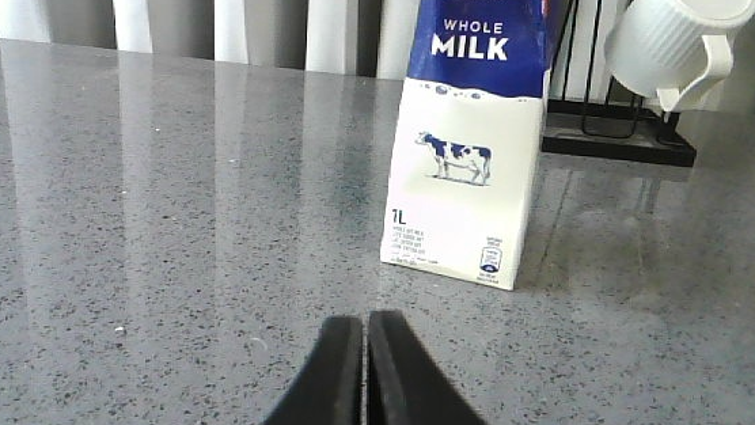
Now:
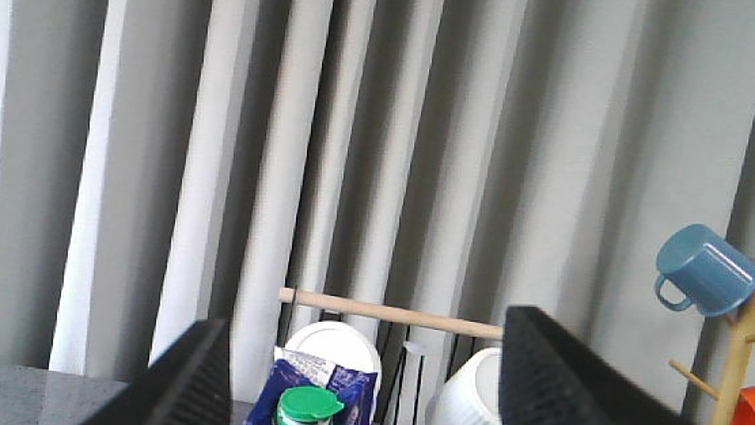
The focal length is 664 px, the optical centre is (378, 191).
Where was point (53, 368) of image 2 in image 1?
[218, 58]
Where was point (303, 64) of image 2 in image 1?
out of view
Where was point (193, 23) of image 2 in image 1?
out of view
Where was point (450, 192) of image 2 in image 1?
out of view
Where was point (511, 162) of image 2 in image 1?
out of view
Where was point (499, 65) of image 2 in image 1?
out of view
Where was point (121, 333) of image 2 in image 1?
[276, 18]
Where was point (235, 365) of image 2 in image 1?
[391, 42]
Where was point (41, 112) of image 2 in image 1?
out of view
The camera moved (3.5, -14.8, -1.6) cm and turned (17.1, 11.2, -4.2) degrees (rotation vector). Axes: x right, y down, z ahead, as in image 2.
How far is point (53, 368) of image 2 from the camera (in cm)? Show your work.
Same point in image 1: (218, 58)
Lens distortion: small
Without the rotation = (218, 58) rotated by (-17.1, -11.2, 4.2) degrees = (79, 239)
Parallax in y = 239 − 368 = -129 px
Pixels from centre = 239 − 191 = 48 px
Depth = (focal length × move down − pixels from centre × move ahead) ÷ parallax = (664 × (-14.8) − 48 × (-1.6)) ÷ (-129) = (-9827.2 − (-76.8)) ÷ (-129) = -9750.4 ÷ (-129) = 75.6 cm
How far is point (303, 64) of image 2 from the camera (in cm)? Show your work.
Same point in image 1: out of view, so can't triangulate
Depth by eye ≈ 73.2 cm
